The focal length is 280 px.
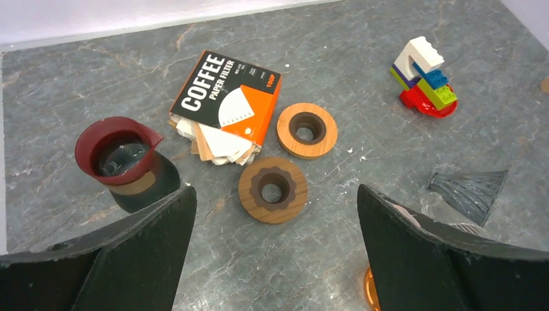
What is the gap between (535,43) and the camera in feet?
2.19

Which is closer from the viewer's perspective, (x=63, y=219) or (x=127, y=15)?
(x=63, y=219)

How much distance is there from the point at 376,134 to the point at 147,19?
1.587 feet

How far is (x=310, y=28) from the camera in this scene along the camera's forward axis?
0.59 m

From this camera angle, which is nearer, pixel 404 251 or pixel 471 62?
pixel 404 251

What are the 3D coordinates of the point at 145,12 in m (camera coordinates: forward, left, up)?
(0.527, 0.253, 0.272)

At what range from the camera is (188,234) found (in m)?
0.14

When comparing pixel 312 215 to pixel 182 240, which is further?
pixel 312 215

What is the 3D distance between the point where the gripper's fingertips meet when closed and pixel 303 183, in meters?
0.27

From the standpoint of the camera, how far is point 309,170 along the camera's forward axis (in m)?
0.45

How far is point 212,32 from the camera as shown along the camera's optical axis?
54.6cm

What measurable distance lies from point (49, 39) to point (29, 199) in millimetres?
297

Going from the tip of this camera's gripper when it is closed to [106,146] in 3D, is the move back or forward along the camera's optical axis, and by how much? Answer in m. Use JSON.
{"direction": "forward", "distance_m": 0.170}

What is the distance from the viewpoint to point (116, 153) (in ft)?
1.08

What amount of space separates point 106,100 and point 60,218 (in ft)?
0.63

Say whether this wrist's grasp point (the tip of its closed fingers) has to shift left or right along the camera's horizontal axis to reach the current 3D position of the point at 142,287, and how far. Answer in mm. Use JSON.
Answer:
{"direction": "left", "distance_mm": 42}

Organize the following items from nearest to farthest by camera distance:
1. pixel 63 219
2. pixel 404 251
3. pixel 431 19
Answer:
pixel 404 251 < pixel 63 219 < pixel 431 19

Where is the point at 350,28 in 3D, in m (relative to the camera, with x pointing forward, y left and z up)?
(0.603, -0.155, 0.277)

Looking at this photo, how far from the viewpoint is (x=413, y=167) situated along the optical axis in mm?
478

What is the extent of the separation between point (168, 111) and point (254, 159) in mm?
164

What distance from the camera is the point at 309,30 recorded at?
1.915 feet

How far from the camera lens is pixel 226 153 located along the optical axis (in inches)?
15.47

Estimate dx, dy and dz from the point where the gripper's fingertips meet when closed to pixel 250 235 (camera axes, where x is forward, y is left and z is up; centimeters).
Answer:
(24.7, 3.8, -9.3)

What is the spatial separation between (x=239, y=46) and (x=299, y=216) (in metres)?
0.34

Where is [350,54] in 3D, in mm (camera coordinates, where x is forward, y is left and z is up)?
(570, -146, 209)

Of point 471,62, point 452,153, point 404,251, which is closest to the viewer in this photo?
point 404,251

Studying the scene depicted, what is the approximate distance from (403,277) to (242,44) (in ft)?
1.73
